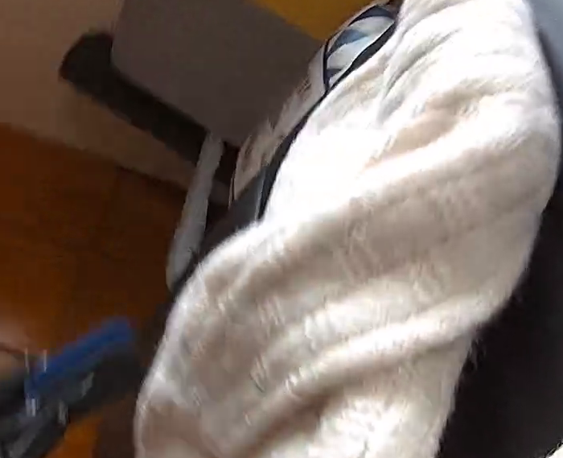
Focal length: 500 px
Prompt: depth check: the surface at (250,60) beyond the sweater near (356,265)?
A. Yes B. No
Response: A.

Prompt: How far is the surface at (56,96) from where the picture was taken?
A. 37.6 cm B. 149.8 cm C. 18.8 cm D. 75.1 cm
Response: B.

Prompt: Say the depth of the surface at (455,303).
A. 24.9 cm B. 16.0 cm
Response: B.

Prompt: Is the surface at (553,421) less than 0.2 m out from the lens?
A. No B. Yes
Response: B.

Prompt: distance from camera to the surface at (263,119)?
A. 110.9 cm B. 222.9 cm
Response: A.

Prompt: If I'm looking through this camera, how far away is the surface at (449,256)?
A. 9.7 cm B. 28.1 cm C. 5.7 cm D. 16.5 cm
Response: D.

